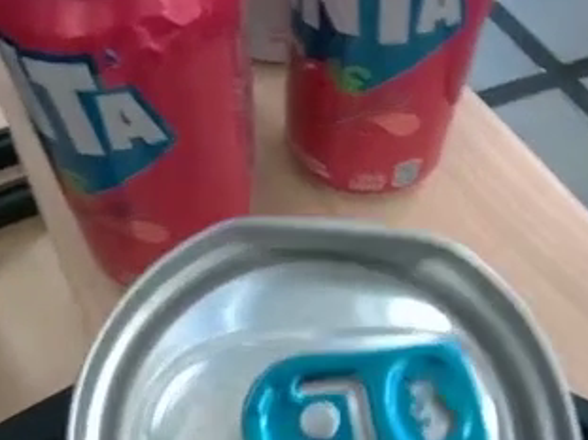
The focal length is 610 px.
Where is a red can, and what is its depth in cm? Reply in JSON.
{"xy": [384, 25], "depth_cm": 17.3}
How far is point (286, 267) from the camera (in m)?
0.076
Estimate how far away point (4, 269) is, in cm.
41.7
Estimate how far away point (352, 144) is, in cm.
21.6
